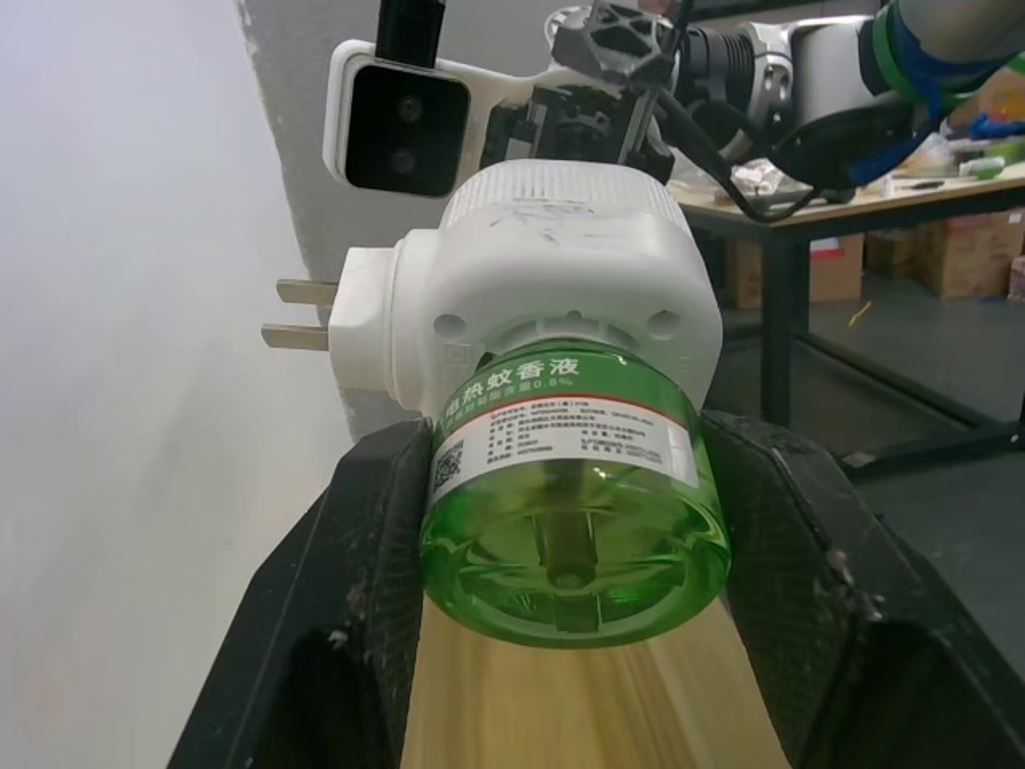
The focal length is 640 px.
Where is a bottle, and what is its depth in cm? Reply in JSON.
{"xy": [569, 483], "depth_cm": 7.2}
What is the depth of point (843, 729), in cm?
6.3
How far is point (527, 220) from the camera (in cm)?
10.3
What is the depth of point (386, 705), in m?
0.063
